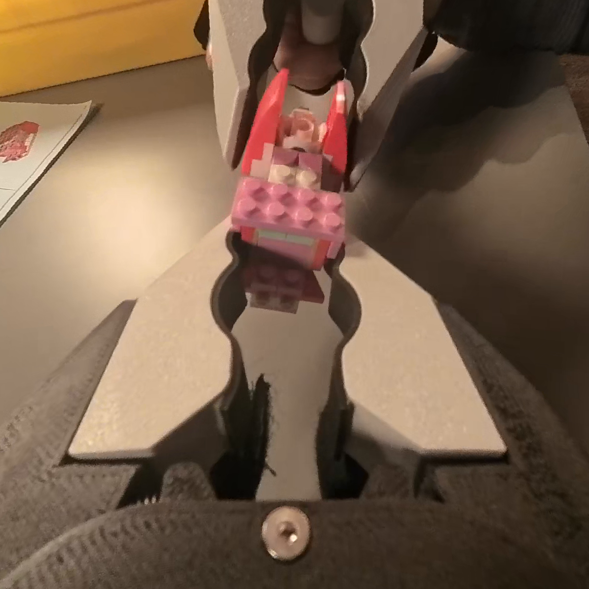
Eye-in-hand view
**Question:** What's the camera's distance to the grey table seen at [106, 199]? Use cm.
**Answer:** 25 centimeters

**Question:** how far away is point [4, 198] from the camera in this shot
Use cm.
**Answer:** 26 centimeters

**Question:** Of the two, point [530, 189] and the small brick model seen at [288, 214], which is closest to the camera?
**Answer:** the small brick model seen at [288, 214]

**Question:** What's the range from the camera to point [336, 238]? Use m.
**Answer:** 0.11 meters

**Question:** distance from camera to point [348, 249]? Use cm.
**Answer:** 11 centimeters

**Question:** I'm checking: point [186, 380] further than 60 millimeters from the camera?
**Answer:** yes

